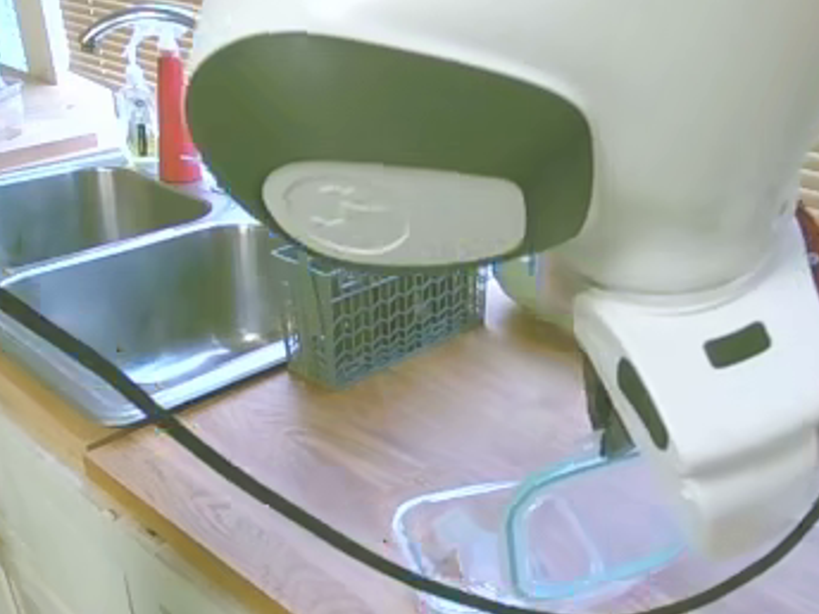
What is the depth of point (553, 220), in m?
0.252
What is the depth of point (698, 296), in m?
0.300
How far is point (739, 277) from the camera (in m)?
0.299
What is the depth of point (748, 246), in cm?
28.7
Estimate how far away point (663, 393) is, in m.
0.301
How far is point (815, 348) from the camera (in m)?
0.304
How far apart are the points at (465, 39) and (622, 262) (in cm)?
9.5
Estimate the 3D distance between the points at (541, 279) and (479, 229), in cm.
9.1
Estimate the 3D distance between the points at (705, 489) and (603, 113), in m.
0.143
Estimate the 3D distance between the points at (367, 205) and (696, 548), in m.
0.190
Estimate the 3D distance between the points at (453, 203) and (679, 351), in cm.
10.1
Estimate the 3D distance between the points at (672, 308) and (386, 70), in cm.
12.8
